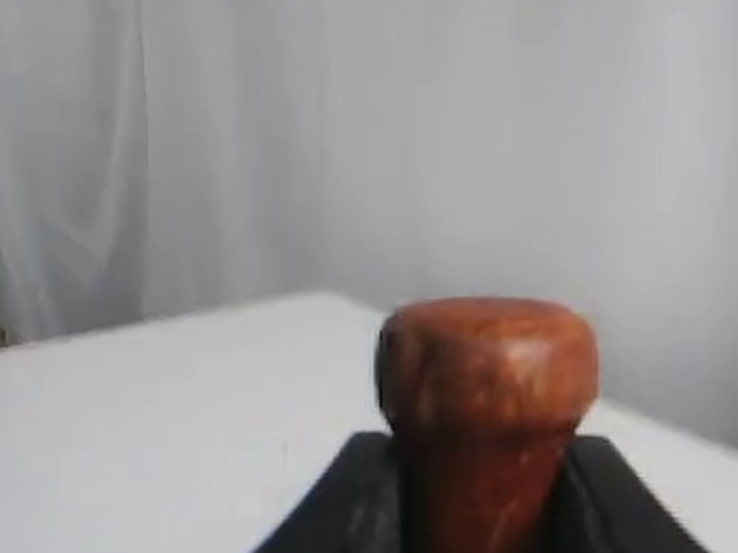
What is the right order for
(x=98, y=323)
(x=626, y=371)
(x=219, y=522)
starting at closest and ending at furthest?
1. (x=219, y=522)
2. (x=626, y=371)
3. (x=98, y=323)

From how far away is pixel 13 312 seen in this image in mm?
2297

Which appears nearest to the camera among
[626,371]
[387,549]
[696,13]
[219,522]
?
[387,549]

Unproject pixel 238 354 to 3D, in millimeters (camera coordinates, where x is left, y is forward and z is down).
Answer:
(101, 833, 62)

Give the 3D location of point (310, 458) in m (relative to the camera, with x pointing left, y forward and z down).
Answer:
(0.035, 0.636, 0.110)

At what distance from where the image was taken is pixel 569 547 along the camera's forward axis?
8.8 cm

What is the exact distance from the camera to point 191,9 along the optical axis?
1.248 metres

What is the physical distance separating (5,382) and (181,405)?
0.496 feet

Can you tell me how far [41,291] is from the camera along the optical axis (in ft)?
6.937

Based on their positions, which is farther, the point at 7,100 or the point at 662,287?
the point at 7,100

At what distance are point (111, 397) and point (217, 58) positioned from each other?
566 millimetres

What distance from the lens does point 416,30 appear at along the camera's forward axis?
887 mm

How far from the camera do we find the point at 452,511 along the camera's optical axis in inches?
3.74

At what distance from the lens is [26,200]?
2.071 m

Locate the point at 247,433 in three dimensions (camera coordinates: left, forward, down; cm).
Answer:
(7.7, 67.7, 10.0)

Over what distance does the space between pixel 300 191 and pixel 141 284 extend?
0.576 m

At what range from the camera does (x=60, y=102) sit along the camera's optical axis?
5.821 ft

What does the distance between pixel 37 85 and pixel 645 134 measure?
1.396 m

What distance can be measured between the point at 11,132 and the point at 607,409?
64.32 inches

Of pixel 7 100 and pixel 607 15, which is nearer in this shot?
pixel 607 15

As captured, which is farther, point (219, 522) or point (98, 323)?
point (98, 323)

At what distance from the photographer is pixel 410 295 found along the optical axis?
3.193ft

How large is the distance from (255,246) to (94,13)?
1.781ft
